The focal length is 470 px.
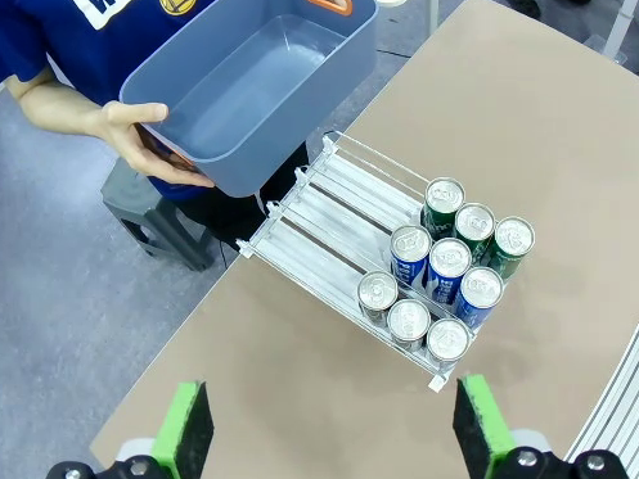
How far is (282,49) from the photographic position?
0.607m

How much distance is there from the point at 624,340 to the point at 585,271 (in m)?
0.128

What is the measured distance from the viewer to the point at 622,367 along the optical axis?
27.20 inches

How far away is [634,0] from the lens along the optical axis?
1.259 metres

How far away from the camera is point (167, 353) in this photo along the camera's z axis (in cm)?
70.8

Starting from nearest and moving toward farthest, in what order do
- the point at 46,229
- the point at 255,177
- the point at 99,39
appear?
the point at 255,177 → the point at 99,39 → the point at 46,229

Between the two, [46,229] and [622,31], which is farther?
[46,229]

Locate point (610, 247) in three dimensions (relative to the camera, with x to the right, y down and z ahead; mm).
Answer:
(471, 12, 650)

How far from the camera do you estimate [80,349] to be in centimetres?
168.1

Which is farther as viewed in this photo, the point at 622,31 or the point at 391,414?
the point at 622,31

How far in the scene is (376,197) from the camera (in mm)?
741

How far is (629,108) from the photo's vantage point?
0.735 m

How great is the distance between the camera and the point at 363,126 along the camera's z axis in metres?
0.803

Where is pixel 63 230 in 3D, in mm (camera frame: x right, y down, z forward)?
(-1188, -44, 1927)

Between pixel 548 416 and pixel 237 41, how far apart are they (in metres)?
0.686

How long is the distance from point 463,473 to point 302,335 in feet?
1.026

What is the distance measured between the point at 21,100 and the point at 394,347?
26.39 inches

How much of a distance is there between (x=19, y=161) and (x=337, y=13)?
234.6cm

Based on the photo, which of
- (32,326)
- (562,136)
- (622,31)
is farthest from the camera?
(32,326)

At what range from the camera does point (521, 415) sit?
586 mm

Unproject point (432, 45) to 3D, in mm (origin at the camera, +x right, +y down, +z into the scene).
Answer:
(224, -389, 854)

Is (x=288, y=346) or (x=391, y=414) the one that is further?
(x=288, y=346)

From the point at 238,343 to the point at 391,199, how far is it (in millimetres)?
331
